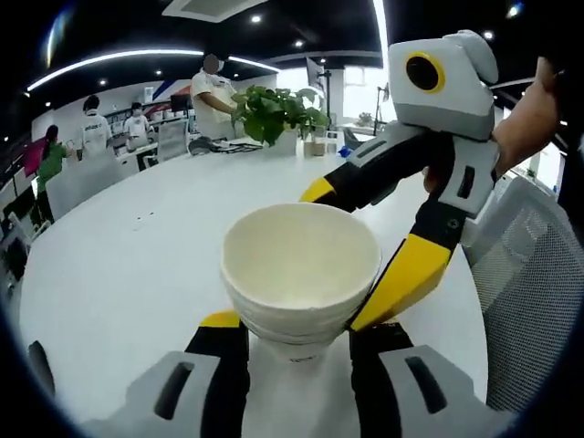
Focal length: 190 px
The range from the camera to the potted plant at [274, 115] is 0.625m.
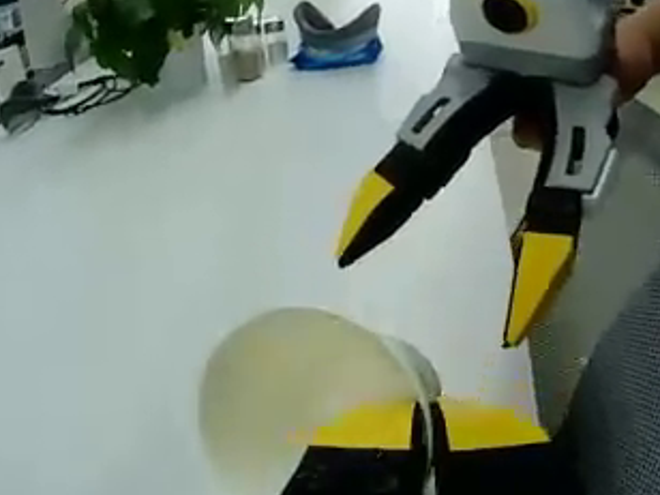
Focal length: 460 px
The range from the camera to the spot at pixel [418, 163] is 0.217m.
